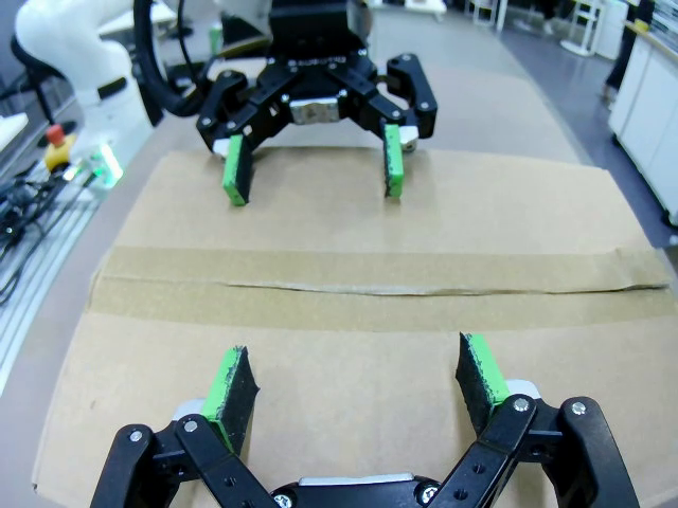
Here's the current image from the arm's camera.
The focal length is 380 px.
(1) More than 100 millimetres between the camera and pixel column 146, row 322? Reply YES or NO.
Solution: YES
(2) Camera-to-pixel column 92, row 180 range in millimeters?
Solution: 570 millimetres
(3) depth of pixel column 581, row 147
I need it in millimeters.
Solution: 1958 millimetres
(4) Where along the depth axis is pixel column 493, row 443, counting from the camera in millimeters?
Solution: 78 millimetres
